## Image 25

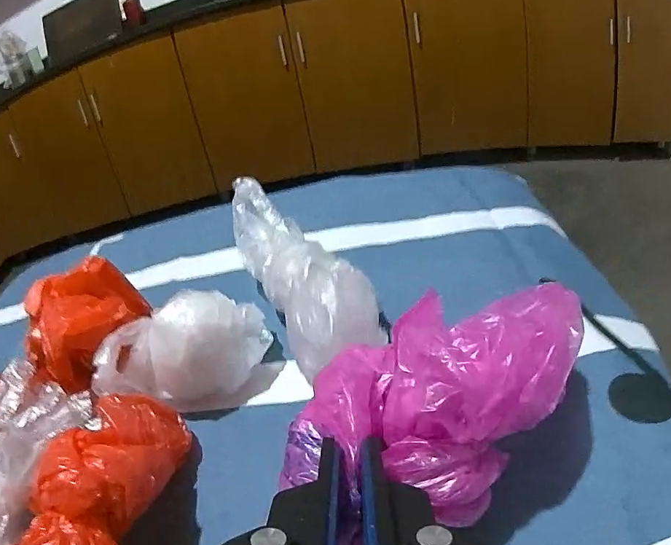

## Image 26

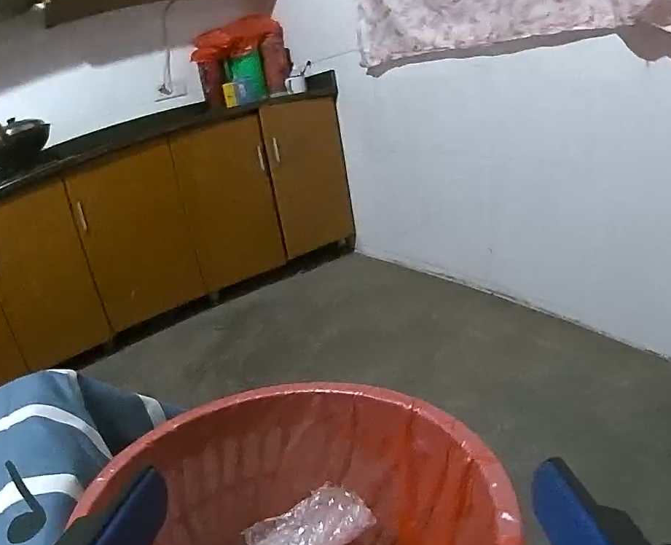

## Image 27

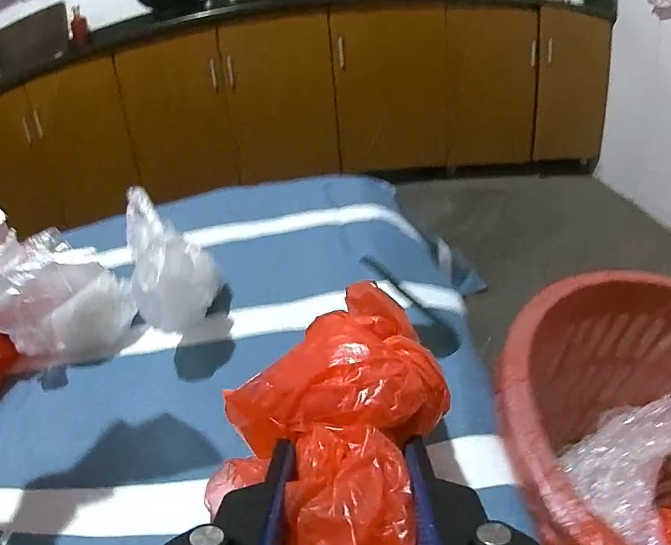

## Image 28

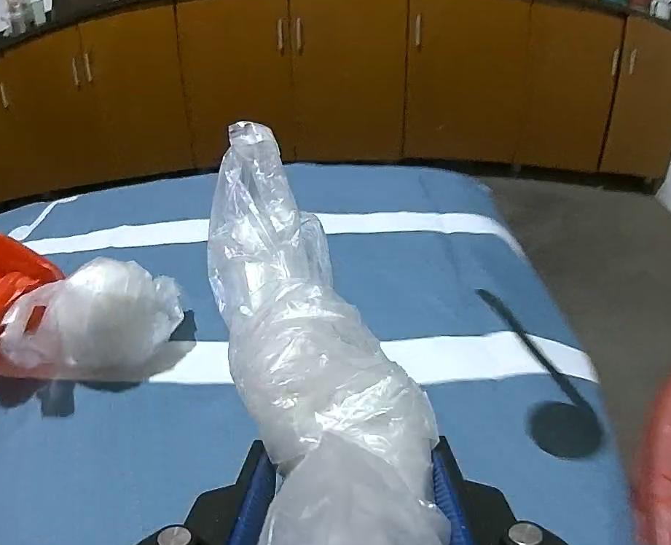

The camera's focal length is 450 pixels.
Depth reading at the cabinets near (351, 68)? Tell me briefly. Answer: Around 139.7 centimetres.
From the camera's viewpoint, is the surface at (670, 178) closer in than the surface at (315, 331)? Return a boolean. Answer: false
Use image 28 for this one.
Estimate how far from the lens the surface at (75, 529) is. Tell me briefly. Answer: The camera is 13.8 centimetres from the surface at (75, 529).
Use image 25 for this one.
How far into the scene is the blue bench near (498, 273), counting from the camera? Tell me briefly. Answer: Looks like 26.7 centimetres.
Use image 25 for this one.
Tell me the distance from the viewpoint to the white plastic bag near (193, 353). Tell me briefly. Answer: I'd estimate 20.3 centimetres.
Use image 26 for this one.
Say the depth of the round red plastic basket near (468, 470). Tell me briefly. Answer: Estimated at 24.9 centimetres.
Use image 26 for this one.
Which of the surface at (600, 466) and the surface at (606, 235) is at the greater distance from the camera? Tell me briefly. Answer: The surface at (606, 235).
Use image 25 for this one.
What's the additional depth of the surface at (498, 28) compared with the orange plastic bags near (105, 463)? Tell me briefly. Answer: 116.1 centimetres behind.
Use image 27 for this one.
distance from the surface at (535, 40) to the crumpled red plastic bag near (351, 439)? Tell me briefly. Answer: Straight line: 182.0 centimetres.
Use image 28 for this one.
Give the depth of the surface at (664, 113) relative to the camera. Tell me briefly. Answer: Close to 136.7 centimetres.
